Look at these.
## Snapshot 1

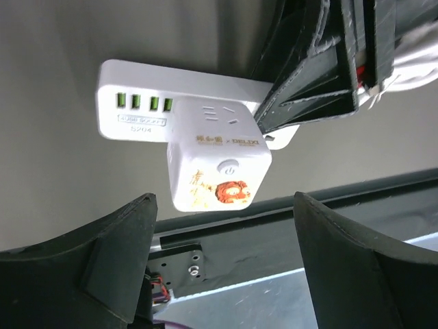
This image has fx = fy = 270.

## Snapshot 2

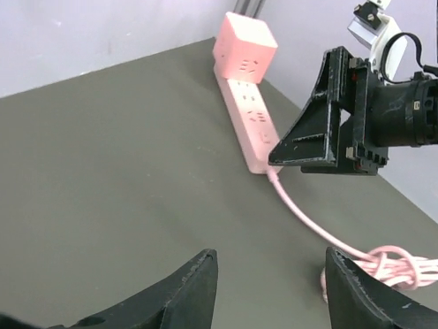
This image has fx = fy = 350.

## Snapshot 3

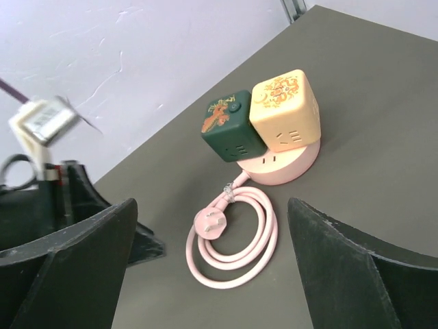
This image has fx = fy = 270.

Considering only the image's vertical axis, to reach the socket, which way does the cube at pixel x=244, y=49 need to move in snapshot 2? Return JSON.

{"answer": "down"}

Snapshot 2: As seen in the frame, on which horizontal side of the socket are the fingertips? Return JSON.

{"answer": "right"}

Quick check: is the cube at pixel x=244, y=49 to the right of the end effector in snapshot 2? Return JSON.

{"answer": false}

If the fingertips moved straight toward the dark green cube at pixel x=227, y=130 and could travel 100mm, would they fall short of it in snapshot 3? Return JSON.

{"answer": true}

